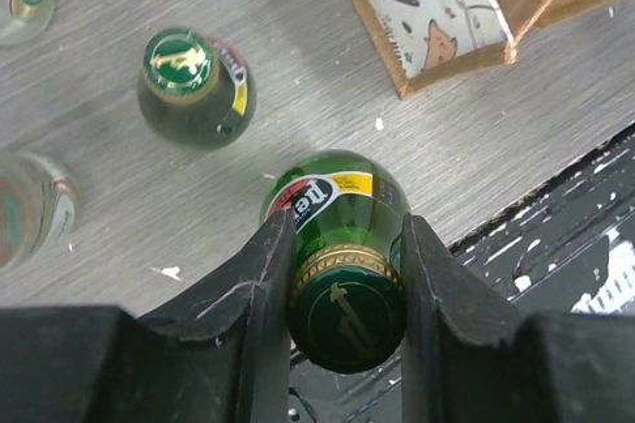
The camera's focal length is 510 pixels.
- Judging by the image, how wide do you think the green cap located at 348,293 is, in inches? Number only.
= 0.7
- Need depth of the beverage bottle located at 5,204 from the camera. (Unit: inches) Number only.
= 9.5
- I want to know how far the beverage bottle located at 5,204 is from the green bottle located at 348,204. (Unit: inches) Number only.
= 7.5
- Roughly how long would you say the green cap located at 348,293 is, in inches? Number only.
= 1.1
